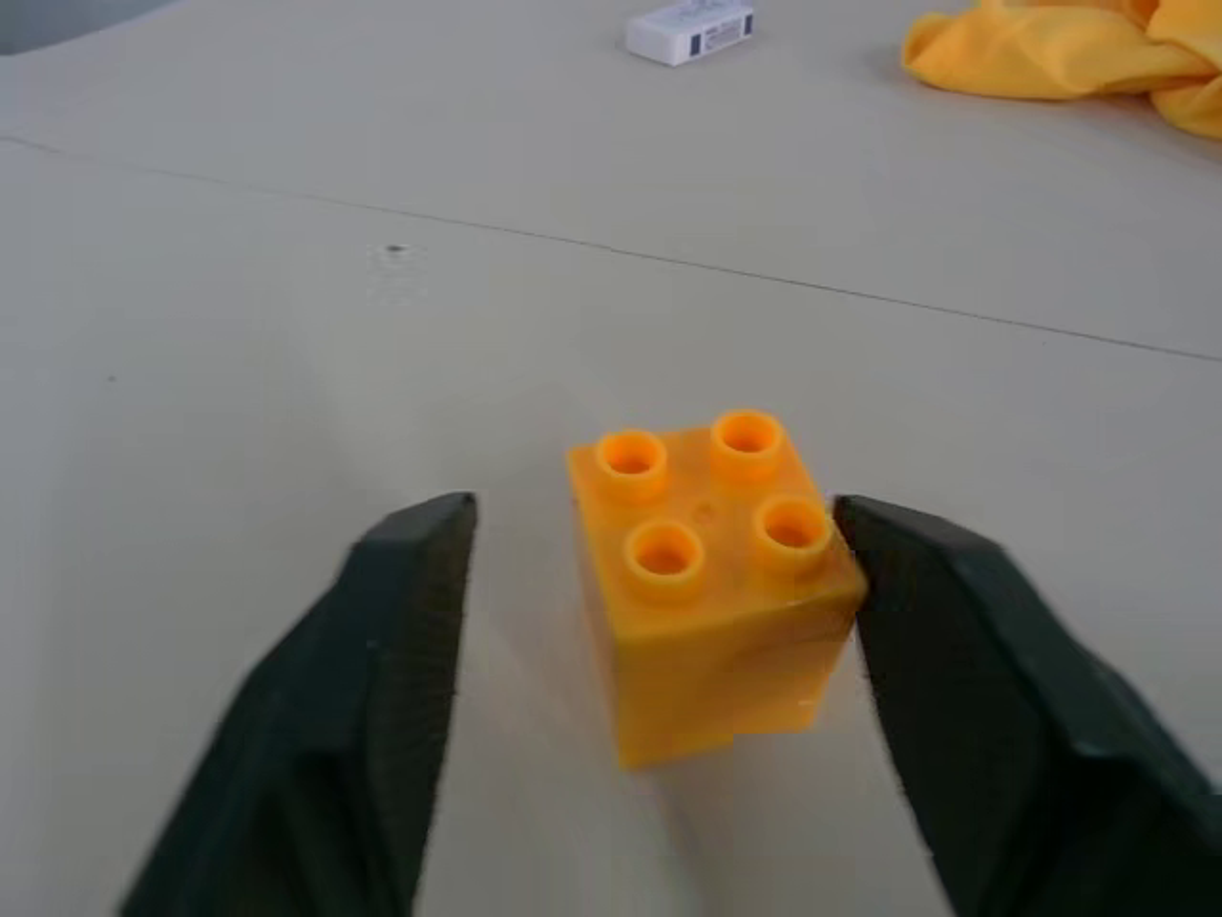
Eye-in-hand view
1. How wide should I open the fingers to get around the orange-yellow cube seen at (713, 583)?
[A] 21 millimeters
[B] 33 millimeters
[B] 33 millimeters
